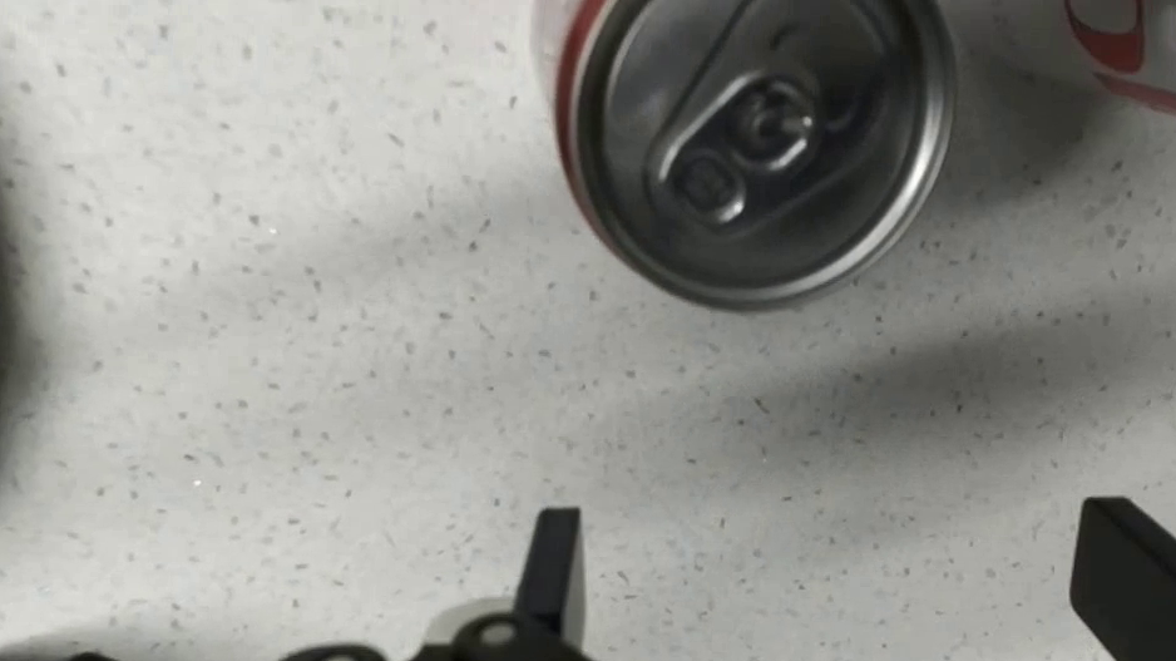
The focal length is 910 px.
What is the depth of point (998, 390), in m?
0.28
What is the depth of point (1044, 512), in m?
0.30
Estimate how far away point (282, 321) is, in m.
0.23
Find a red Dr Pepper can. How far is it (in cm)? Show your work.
Location: (752, 105)
Edges: (559, 151), (944, 151)
Size in the image = 944 - 559 = 385 px
Real size ≈ 5.5 cm
Depth = focal length × real size / size in the image = 910 × 5.5 / 385 = 13.0 cm
